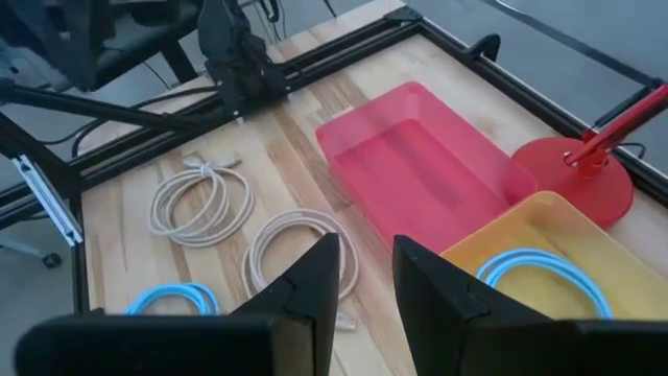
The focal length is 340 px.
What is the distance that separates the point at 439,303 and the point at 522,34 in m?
2.52

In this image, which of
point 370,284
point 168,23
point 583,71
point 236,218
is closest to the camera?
point 168,23

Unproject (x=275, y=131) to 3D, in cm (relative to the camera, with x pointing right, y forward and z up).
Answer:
(-10.8, 61.3, 10.7)

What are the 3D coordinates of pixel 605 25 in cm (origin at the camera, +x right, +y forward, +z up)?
(162.4, 201.1, 98.5)

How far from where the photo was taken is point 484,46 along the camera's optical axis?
618mm

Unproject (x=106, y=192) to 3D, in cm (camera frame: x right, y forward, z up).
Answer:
(-40.0, 59.1, -0.5)

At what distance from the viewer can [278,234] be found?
493 millimetres

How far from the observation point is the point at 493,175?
475 millimetres

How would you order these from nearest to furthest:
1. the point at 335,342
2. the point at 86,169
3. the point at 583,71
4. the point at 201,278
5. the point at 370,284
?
the point at 335,342
the point at 370,284
the point at 201,278
the point at 86,169
the point at 583,71

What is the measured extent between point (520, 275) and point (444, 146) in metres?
0.22

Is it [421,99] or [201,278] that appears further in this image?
[421,99]

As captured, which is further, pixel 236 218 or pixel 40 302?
pixel 40 302

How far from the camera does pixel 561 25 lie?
2.08m

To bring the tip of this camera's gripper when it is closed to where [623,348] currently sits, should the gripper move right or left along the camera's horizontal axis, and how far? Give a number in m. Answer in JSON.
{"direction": "right", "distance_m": 0.020}

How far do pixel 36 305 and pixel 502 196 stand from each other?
1897mm

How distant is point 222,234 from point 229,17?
340mm

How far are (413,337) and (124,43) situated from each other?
905 millimetres

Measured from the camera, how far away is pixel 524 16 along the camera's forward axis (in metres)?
2.18

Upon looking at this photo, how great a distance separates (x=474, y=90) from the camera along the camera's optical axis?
0.60 meters

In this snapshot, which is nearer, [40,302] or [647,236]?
[647,236]

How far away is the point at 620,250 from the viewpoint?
13.72 inches

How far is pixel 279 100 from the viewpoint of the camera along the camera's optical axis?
0.66 m

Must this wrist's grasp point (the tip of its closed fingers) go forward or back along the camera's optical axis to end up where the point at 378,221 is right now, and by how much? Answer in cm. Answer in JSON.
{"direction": "forward", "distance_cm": 36.0}

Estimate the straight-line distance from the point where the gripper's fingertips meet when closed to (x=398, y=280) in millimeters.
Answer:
17

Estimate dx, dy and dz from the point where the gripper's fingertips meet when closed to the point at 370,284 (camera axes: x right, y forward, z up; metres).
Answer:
(0.034, 0.321, -0.101)

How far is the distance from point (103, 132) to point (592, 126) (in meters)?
0.82

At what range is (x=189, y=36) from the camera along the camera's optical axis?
83.4cm
